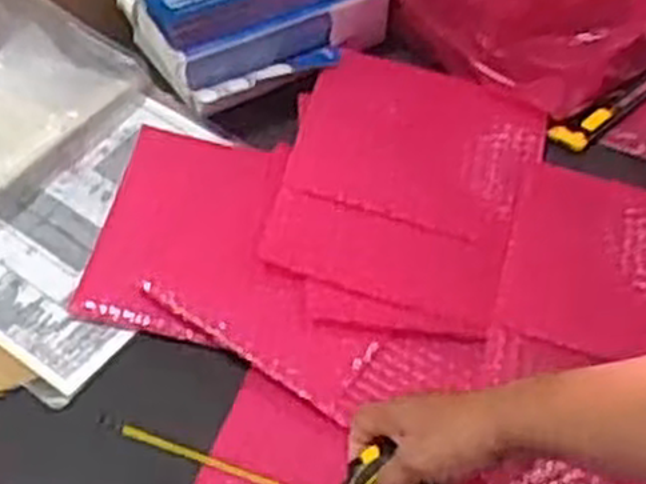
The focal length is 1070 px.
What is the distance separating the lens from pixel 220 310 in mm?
798

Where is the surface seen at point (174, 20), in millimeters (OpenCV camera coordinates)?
(-125, -187, 891)

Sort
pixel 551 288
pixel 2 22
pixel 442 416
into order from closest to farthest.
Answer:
pixel 442 416 → pixel 551 288 → pixel 2 22

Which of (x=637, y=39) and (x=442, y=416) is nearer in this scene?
(x=442, y=416)

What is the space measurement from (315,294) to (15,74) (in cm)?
36.0

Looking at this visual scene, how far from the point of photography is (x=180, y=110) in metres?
0.983

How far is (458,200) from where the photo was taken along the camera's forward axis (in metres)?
0.895

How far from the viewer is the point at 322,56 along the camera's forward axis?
3.165 ft

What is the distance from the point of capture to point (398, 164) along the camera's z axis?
0.900 metres

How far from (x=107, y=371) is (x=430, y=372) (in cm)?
23.9

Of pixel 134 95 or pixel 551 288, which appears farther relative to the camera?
pixel 134 95

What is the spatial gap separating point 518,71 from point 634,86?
4.84 inches

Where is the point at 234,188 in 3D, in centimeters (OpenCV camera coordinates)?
(-7.3, -4.4, 87.9)

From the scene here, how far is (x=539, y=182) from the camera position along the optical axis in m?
0.921

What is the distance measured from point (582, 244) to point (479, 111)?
15.4cm

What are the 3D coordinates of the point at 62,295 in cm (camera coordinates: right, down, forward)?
(-20.9, 4.3, 84.4)

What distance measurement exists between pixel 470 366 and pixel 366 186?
6.72 inches

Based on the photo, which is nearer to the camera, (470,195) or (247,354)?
(247,354)

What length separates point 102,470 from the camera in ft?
2.449

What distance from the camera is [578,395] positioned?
583mm

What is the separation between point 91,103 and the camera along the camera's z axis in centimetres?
95.8

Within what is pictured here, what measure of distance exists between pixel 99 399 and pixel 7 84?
0.325 meters

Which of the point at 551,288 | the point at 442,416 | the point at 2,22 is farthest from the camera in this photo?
the point at 2,22
